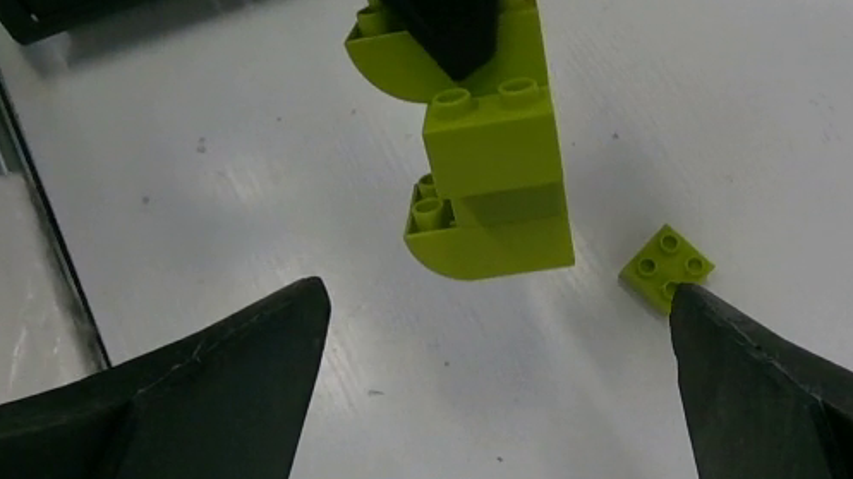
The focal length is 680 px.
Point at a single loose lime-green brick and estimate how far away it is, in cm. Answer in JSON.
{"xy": [670, 265], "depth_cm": 32.3}
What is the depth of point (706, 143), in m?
0.359
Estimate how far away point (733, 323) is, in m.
0.115
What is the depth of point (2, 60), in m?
0.379
